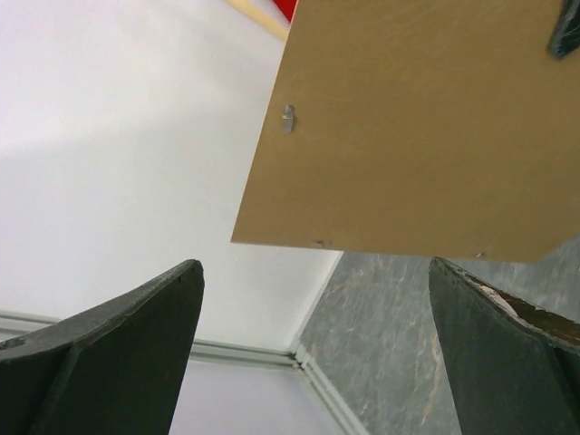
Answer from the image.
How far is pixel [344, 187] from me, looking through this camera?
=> 31.0 cm.
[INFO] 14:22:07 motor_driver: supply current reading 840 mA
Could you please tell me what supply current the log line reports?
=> 840 mA
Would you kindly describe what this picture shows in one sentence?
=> A flat brown board with small metal tabs along its edges is seen above two dark gripper fingers, with white panels, metal rails and a grey speckled surface around it.
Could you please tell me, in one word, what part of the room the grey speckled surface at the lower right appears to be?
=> Floor
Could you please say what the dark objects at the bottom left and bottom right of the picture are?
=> The gripper's fingers
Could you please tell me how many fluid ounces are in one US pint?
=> There are 16 US fluid ounces in one US pint.
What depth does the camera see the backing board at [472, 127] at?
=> 28.3 cm.
